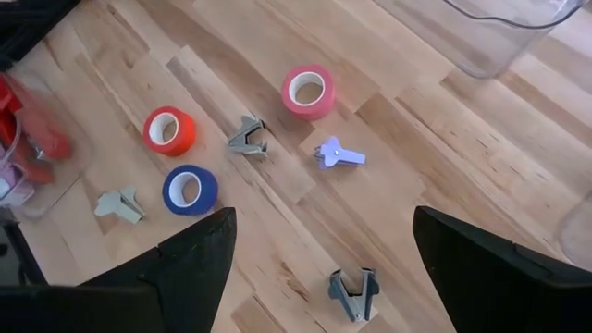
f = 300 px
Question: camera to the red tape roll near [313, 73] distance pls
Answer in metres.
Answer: Close to 0.355 m.

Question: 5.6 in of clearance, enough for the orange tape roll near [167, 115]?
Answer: yes

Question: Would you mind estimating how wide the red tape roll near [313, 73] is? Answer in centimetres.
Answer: Around 6.2 cm across.

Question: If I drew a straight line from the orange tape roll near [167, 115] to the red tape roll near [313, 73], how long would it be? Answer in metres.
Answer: About 0.197 m.

